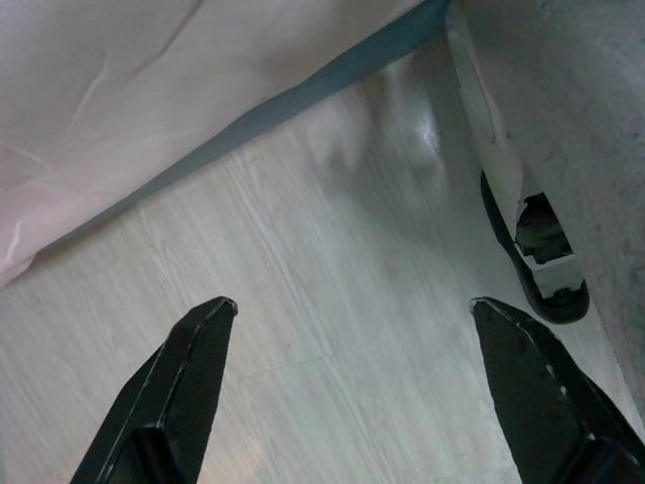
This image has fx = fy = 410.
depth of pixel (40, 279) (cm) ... 69.1
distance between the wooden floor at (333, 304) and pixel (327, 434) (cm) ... 22.1
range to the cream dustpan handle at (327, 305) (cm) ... not in this picture
